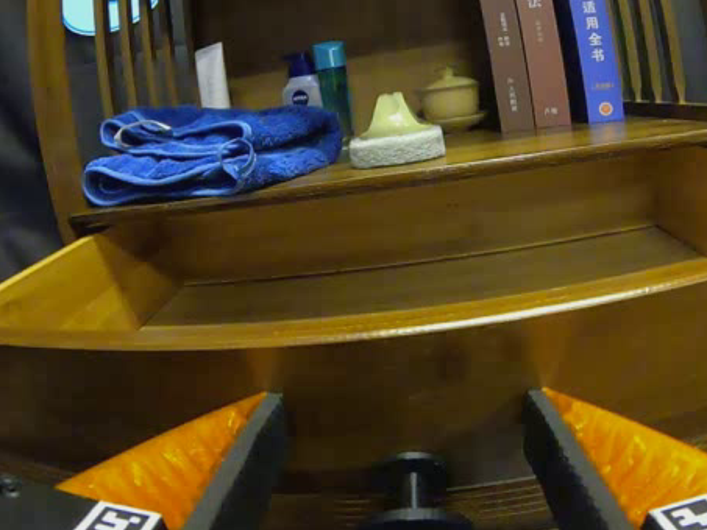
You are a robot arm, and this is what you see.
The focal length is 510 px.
How much further away from here is the spot at (561, 116) than the counter at (553, 148)?
14.7 centimeters

How much further away from here is the spot at (330, 55) than the spot at (206, 485)?
44.3 centimeters

How much further away from here is the spot at (306, 290) than the spot at (523, 304)?
32.6 centimeters

How much further away from here is the spot at (170, 47) than the blue towel at (211, 151)?
19.2 centimeters

i need the depth for the spot at (252, 378)
14.7 centimeters

What is the direct line distance between the spot at (561, 116) and the blue towel at (211, 151)?
34.4 centimeters

Calculate the distance from the spot at (330, 55) to the counter at (553, 148).
33.3 centimeters

